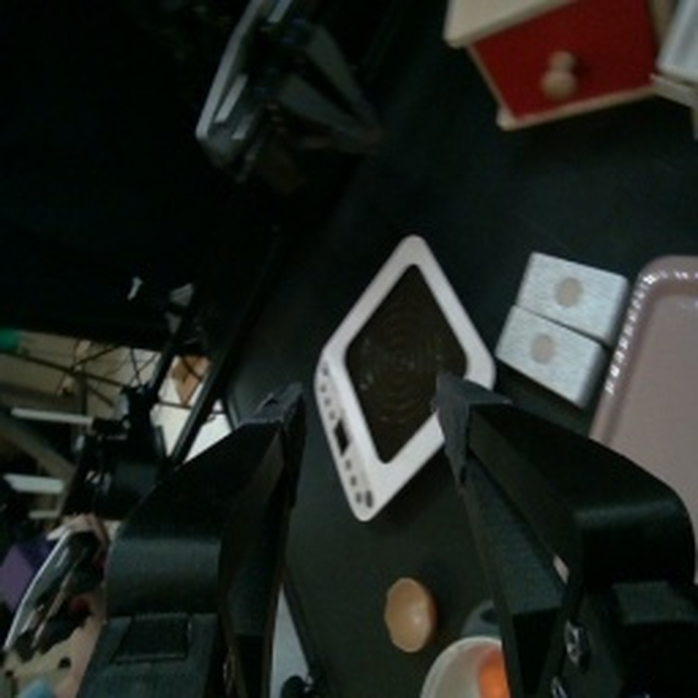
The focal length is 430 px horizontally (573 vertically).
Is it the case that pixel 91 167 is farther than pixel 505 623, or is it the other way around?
pixel 91 167

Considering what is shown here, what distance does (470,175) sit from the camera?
430mm

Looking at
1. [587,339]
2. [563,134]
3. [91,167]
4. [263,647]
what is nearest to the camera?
[263,647]

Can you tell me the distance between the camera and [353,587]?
43.4 cm

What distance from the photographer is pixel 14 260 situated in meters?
0.638

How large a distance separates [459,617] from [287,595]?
8.53 inches

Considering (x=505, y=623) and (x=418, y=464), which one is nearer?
(x=505, y=623)

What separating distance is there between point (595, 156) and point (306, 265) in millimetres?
351

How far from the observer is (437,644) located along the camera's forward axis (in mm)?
363

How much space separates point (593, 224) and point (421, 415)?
0.183 m

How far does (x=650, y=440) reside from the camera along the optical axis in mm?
289

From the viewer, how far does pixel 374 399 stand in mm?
423

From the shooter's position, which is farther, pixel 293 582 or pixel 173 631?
pixel 293 582

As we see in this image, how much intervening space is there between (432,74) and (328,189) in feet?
0.547

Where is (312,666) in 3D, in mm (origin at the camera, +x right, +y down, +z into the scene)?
(-42, 251, 447)

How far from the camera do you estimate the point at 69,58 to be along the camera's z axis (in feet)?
1.940

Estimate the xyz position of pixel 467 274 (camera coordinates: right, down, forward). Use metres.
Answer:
(0.111, -0.053, 0.410)

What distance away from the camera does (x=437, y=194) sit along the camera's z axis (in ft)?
1.485

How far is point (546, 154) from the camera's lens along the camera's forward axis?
38.0 cm

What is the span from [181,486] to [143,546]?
15mm

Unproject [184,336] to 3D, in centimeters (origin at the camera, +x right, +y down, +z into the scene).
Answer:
(-31.2, -1.5, 79.6)

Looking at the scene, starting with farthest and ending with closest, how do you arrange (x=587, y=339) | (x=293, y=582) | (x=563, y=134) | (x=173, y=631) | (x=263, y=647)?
(x=293, y=582) → (x=563, y=134) → (x=587, y=339) → (x=263, y=647) → (x=173, y=631)
